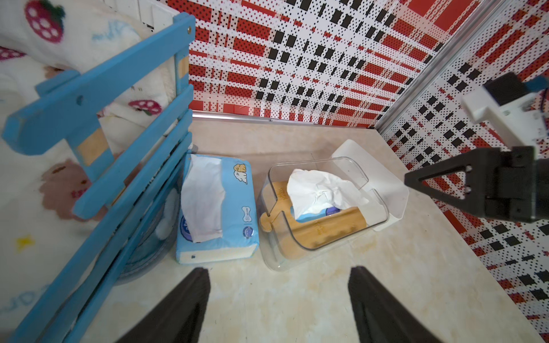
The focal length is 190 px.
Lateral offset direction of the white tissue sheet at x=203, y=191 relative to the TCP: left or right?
left
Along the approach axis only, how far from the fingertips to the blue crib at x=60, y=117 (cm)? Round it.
3 cm
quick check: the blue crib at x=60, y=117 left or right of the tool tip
left
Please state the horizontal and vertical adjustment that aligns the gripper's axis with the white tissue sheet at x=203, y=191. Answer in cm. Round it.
10 cm left, 5 cm down
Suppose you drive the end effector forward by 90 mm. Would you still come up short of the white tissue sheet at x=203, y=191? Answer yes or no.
yes
